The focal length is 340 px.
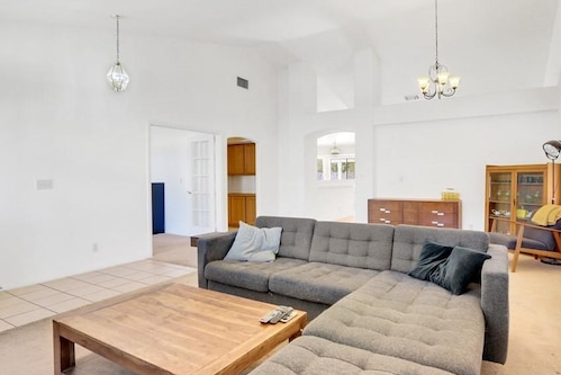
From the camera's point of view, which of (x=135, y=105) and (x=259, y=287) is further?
(x=135, y=105)

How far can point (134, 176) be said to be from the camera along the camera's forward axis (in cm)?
509

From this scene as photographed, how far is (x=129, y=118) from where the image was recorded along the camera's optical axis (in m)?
5.03

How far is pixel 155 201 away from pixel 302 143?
3.35 m

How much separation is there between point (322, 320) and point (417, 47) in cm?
562

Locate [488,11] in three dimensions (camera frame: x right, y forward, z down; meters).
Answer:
(2.97, 4.55, -2.50)

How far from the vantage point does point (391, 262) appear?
2.81 metres

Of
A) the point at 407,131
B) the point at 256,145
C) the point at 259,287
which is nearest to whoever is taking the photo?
the point at 259,287

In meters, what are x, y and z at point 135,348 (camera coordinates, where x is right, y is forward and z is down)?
(-0.71, 1.78, 0.80)

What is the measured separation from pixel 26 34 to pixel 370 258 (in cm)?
447

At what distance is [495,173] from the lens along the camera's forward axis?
514cm

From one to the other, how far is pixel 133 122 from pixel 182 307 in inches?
141

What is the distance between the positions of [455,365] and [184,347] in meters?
1.26

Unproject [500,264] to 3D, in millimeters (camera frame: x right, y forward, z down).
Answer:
(1441, 2110, 500)

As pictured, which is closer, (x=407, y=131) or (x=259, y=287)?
(x=259, y=287)

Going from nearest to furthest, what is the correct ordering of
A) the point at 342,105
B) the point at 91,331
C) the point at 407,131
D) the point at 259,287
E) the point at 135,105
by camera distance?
the point at 91,331 < the point at 259,287 < the point at 135,105 < the point at 407,131 < the point at 342,105

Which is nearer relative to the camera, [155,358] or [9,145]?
[155,358]

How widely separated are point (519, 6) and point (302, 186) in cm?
471

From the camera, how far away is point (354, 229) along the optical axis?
10.2 feet

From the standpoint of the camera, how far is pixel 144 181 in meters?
5.18

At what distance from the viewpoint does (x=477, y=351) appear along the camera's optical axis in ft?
4.93

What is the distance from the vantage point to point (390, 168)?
6.26 m

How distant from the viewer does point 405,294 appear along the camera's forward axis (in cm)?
221
